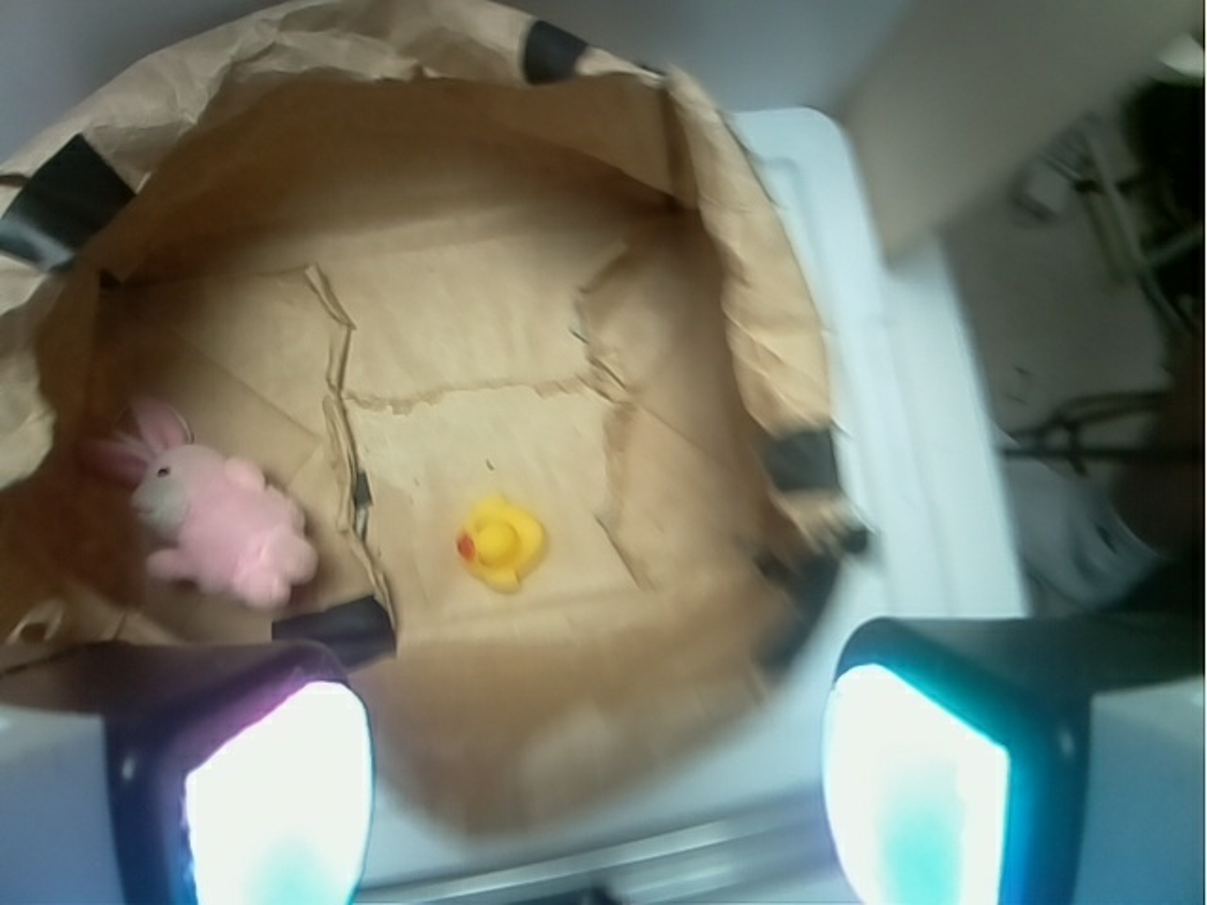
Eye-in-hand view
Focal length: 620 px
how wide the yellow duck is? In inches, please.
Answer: Just about 1.3in.
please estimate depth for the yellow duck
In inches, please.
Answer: Looks like 9.2in.
